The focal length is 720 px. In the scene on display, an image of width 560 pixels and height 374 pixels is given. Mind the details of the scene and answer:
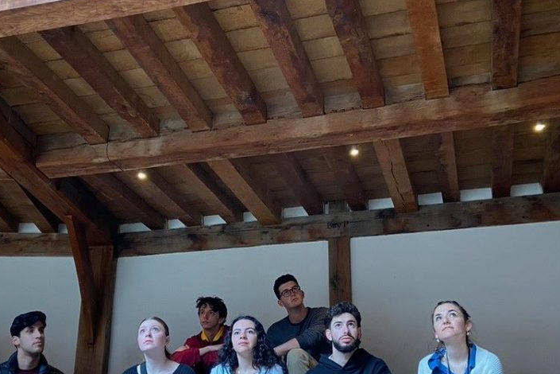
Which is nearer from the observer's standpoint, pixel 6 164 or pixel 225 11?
pixel 225 11

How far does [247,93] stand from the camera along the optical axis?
4115 millimetres

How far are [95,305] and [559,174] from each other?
3.82 metres

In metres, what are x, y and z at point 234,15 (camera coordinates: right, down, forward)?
(-0.23, -0.85, 3.64)

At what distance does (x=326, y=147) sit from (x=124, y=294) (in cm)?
246

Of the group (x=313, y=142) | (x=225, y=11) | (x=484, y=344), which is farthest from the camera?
(x=484, y=344)

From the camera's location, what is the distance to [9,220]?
6.33 m

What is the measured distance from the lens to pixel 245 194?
213 inches

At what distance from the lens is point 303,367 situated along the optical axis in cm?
370

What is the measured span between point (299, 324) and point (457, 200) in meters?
1.95

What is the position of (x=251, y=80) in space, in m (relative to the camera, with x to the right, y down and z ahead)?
(-0.16, -0.60, 4.16)

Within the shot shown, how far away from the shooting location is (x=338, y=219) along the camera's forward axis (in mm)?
5911

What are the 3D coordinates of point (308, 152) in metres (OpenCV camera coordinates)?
(0.20, -0.24, 5.21)

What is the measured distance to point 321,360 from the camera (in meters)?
3.28

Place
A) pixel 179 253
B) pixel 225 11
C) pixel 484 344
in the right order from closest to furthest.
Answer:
pixel 225 11, pixel 484 344, pixel 179 253

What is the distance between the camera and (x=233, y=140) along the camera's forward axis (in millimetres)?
4409

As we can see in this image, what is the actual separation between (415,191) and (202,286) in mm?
1915

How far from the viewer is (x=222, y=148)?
4464 mm

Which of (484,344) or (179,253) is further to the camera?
(179,253)

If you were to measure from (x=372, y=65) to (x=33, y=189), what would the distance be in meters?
2.60

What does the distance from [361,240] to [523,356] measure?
58.7 inches

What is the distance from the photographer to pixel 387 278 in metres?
5.65

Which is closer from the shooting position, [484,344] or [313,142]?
[313,142]
